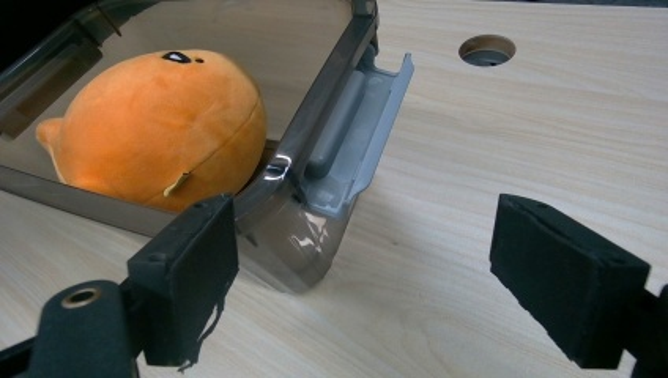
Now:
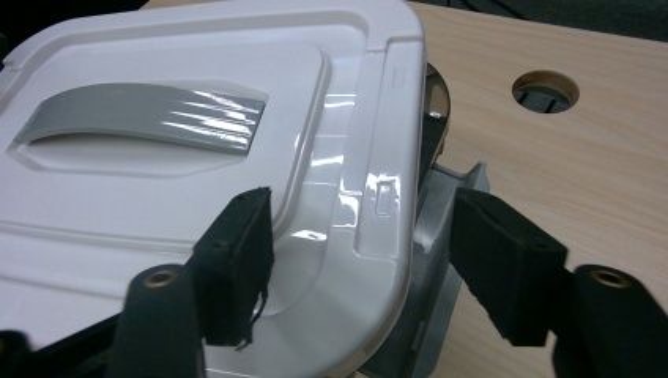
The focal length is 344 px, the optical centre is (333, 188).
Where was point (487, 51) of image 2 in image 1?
[437, 25]
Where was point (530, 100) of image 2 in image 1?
[476, 61]
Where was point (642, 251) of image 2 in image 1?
[572, 160]
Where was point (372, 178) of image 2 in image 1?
moved
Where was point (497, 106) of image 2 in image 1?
[446, 65]
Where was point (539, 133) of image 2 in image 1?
[483, 81]
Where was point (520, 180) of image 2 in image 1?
[468, 118]
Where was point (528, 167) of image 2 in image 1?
[475, 108]
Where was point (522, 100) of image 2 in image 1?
[469, 61]
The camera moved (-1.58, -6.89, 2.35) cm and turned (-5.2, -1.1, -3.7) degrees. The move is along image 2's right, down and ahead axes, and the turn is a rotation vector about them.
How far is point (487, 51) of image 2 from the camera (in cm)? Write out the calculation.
Match in image 1: (437, 25)
Lens distortion: small
With the camera's turn undone = (437, 25) rotated by (5.2, 1.1, 3.7) degrees = (461, -8)
Disparity in y = -8 - 51 = -59 px
Pixels from centre = -8 - 188 = -196 px
Depth = (focal length × move down - pixels from centre × move ahead) / disparity = (344 × (-6.89) - (-196) × 2.35) / (-59) = (-2370.16 - (-460.6)) / (-59) = -1909.56 / (-59) = 32.4 cm
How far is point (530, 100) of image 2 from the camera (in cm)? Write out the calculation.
Match in image 1: (476, 61)
Lens distortion: small
With the camera's turn undone = (476, 61) rotated by (5.2, 1.1, 3.7) degrees = (499, 33)
Disparity in y = 33 - 100 = -67 px
Pixels from centre = 33 - 188 = -155 px
Depth = (focal length × move down - pixels from centre × move ahead) / disparity = (344 × (-6.89) - (-155) × 2.35) / (-67) = (-2370.16 - (-364.25)) / (-67) = -2005.91 / (-67) = 29.9 cm
